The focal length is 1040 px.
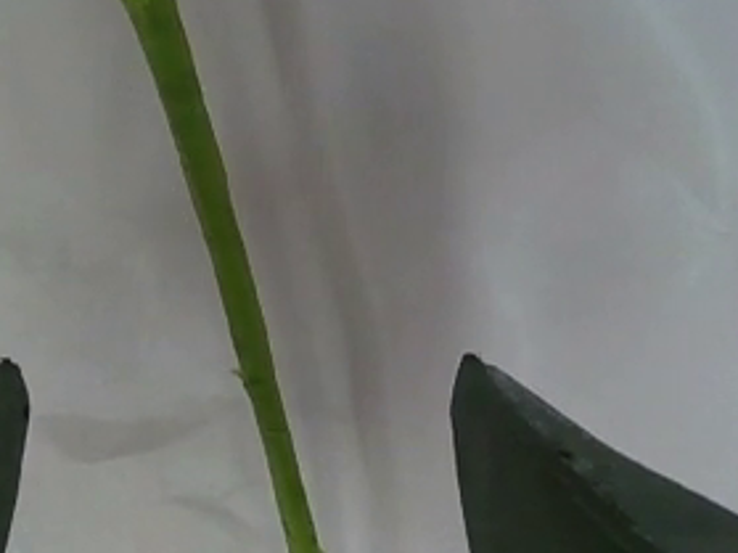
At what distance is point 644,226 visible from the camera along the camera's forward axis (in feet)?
0.558

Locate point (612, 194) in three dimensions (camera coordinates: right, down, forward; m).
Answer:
(0.038, -0.013, 0.169)

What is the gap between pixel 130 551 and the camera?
19.0cm

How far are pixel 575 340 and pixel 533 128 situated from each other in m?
0.036

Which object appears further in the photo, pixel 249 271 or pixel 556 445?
pixel 249 271

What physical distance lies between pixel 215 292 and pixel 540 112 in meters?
0.061

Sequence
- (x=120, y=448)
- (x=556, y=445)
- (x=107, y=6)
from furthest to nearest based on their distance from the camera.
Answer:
(x=120, y=448)
(x=107, y=6)
(x=556, y=445)

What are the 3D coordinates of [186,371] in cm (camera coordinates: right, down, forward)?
(-3.2, 1.7, 17.9)

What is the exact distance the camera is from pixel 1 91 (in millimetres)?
164

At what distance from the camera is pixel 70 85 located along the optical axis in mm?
164

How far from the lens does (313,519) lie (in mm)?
187

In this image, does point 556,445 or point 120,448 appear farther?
point 120,448

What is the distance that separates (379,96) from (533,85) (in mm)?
24

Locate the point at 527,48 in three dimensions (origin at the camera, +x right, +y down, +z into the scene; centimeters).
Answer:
(2.4, -3.5, 16.2)

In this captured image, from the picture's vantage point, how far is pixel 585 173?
16.8 centimetres

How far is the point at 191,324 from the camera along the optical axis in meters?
0.176

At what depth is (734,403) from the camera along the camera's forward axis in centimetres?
17.9

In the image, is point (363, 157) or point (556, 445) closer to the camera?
point (556, 445)

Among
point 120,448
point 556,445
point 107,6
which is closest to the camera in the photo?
point 556,445

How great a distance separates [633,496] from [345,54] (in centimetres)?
8.8

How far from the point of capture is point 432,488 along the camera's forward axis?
184 millimetres

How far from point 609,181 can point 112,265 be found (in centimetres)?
8.3

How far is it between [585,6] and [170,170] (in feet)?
0.229
